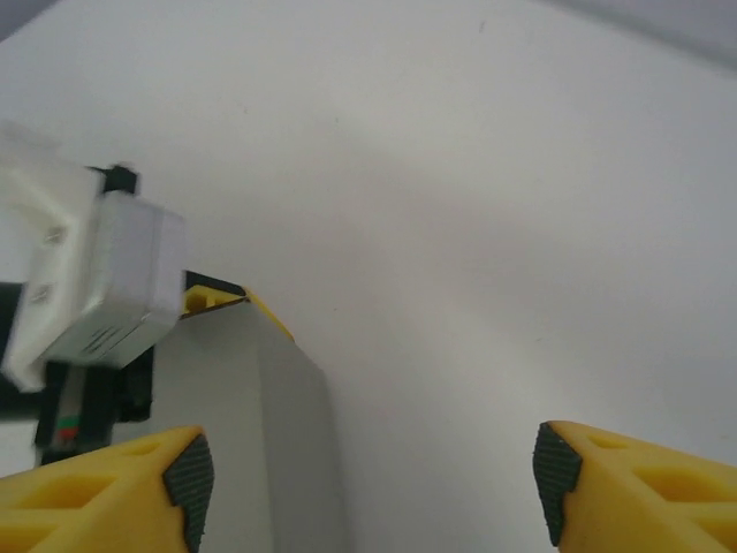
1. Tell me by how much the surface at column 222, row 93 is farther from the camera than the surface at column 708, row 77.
Approx. 0.075m
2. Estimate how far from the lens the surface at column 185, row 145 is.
Approx. 0.375m
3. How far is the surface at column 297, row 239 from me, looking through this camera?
Approx. 0.318m
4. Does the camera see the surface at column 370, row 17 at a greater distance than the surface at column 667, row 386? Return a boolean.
True
